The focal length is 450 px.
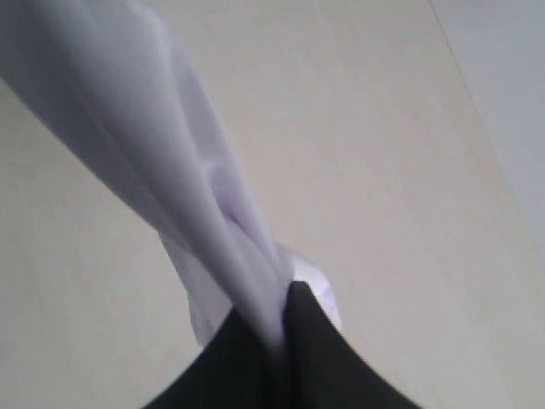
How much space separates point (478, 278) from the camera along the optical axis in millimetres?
562

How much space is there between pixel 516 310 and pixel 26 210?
562mm

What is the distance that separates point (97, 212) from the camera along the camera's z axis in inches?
14.79

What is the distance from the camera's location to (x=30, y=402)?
0.343 metres

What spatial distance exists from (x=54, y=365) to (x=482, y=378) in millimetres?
460

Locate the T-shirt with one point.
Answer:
(163, 142)

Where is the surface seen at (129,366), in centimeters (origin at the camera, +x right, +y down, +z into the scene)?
(-11.6, 13.1, 37.5)

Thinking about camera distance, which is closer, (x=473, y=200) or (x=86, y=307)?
(x=86, y=307)

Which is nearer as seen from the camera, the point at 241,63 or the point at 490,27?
the point at 241,63

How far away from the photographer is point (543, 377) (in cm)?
59.1

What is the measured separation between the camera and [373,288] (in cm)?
49.0

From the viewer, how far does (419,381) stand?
50.1cm

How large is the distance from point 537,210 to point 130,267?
48.8 centimetres

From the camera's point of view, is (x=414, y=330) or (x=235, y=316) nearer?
(x=235, y=316)

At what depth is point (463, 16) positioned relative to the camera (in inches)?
20.95

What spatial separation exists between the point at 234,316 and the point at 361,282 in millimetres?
405

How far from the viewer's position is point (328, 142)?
0.485 m

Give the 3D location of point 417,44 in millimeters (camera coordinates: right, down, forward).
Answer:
(180, -198, 562)
